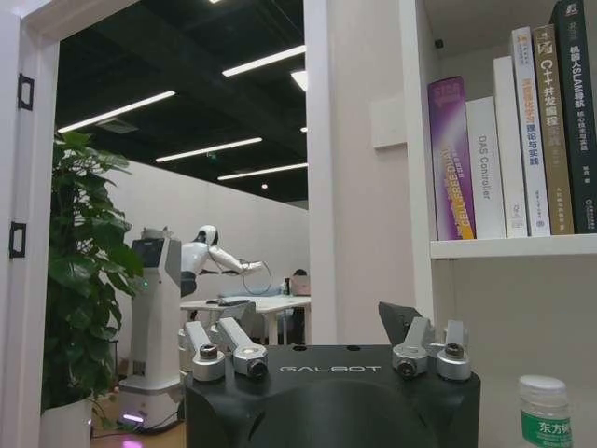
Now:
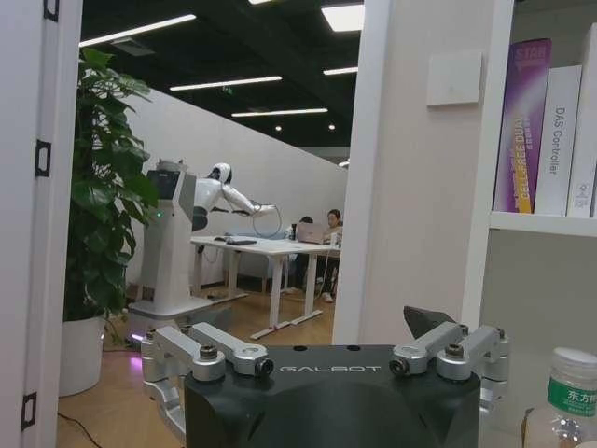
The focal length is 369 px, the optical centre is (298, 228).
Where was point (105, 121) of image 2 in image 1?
[86, 197]
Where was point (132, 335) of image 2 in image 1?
[124, 416]
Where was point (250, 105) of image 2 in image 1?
[235, 168]
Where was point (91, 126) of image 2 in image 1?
[72, 203]
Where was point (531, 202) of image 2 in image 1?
[472, 228]
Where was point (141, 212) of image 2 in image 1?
[126, 283]
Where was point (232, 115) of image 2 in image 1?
[218, 178]
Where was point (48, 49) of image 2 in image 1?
[23, 136]
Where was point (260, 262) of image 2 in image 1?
[257, 322]
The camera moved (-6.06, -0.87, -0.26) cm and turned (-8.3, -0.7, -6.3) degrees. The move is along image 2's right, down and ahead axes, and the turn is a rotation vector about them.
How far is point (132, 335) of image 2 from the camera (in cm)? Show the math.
In image 1: (124, 416)
Lens distortion: small
With the camera's turn undone = (124, 416) rotated by (8.3, 0.7, 6.3) degrees = (123, 334)
Parallax in x = 123 − 132 = -9 px, too small to triangulate
Estimated depth ≈ 249.5 cm
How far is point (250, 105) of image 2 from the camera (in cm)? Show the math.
In image 1: (235, 168)
Lens distortion: small
With the camera's turn undone = (235, 168) rotated by (8.3, 0.7, 6.3) degrees = (248, 105)
Parallax in x = 248 − 250 = -2 px, too small to triangulate
Estimated depth ≈ 664.3 cm
